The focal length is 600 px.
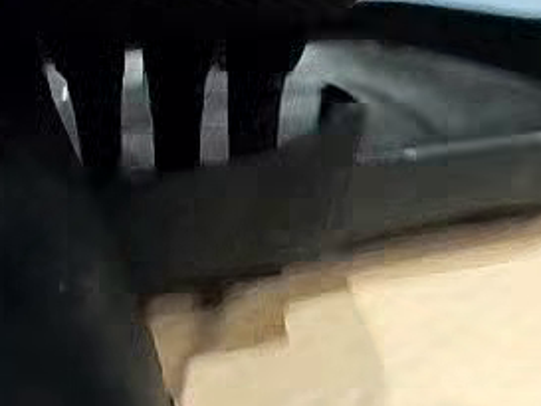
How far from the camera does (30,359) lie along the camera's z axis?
0.06 m

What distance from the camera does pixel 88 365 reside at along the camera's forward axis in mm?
62

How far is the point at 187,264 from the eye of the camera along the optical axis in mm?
126

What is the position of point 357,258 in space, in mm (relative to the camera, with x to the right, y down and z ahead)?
(21, 14, 161)

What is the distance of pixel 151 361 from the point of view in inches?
2.85

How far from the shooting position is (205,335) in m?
0.13

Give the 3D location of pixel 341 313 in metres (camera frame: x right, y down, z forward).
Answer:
(0.016, 0.026, 0.143)

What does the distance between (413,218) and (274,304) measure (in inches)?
1.66

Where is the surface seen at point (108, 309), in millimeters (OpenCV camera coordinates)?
(-18, 12, 65)

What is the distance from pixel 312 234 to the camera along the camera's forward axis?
0.13 m

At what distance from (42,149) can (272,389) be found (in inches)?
3.24

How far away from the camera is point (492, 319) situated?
0.15m

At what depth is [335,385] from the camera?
0.13m

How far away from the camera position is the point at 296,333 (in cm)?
13.6
